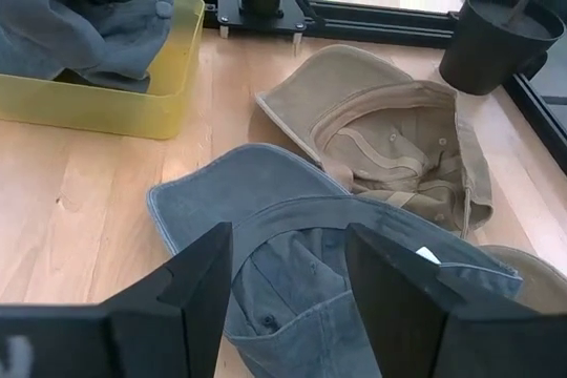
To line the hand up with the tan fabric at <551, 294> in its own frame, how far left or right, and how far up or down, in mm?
right: 223, down: 116
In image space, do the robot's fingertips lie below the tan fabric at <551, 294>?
no
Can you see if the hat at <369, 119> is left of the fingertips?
no
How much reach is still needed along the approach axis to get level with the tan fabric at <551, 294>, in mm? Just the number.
123
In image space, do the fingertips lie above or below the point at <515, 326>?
above
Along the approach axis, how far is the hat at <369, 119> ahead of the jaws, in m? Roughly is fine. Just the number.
0.31
